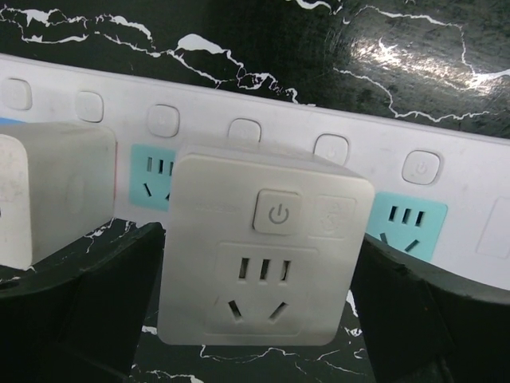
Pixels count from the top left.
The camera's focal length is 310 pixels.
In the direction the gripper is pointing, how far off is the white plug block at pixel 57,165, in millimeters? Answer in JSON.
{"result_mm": 8}
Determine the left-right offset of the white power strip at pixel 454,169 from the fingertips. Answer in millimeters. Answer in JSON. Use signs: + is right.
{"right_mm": 92}
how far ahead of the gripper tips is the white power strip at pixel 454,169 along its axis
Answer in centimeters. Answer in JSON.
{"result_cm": 1.8}
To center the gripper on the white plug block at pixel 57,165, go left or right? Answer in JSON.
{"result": "left"}
